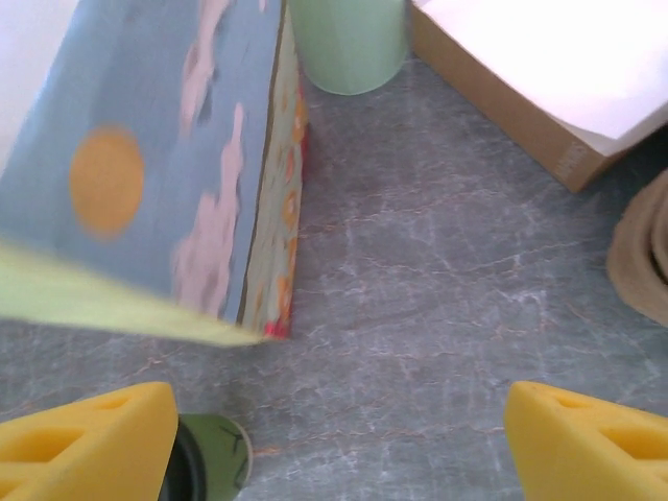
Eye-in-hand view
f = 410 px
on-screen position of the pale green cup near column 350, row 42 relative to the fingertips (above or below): above
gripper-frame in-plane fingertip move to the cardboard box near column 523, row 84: 5.4 inches to the right, 2.0 inches up
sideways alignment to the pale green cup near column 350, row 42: 0.4 inches to the right
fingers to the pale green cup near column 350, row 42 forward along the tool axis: 12.0 inches
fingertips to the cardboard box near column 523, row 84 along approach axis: 10.1 inches
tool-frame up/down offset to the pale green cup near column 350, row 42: 3.1 inches up
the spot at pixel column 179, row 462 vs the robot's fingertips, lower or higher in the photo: lower
